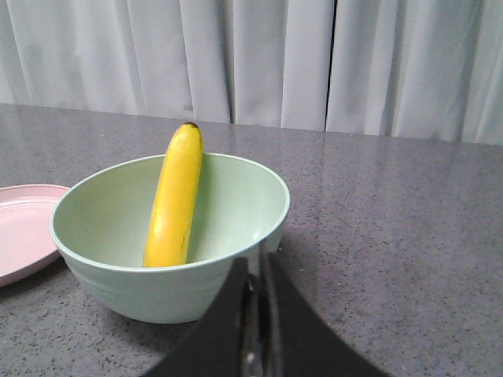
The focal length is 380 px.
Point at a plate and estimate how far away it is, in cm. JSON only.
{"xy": [28, 249], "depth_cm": 42.6}
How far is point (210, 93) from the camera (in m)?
0.80
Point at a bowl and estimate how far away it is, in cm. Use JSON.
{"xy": [100, 220], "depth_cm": 37.7}
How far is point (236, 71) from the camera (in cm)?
76.8
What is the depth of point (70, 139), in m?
0.75
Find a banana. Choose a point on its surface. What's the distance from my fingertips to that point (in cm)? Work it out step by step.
Where the fingertips would meet: at (256, 284), depth ≈ 11.7 cm
Banana: at (167, 245), depth ≈ 34.8 cm
Ahead = object depth - fingertip depth = 34.8 - 11.7 = 23.1 cm
Right of the fingertips ≈ -8.0 cm
Down from the fingertips ≈ 2.7 cm
Straight-line distance = √(ahead² + right² + down²) = √(23.1² + (-8.0)² + 2.7²) = 24.6 cm
